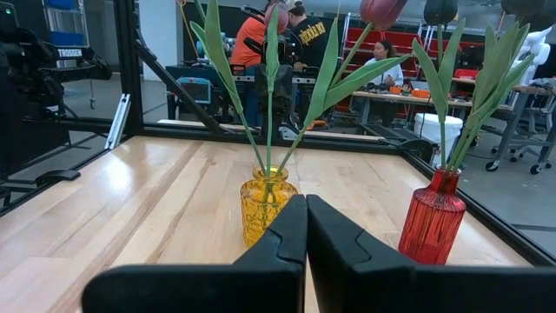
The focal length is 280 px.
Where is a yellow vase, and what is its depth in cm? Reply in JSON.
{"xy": [265, 199], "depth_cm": 33.2}
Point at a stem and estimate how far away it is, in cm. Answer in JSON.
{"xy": [334, 79], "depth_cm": 28.3}
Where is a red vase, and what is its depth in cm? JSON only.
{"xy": [437, 208], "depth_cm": 32.8}
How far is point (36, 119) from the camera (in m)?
0.72
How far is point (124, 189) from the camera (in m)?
0.47
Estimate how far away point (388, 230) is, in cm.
42.7
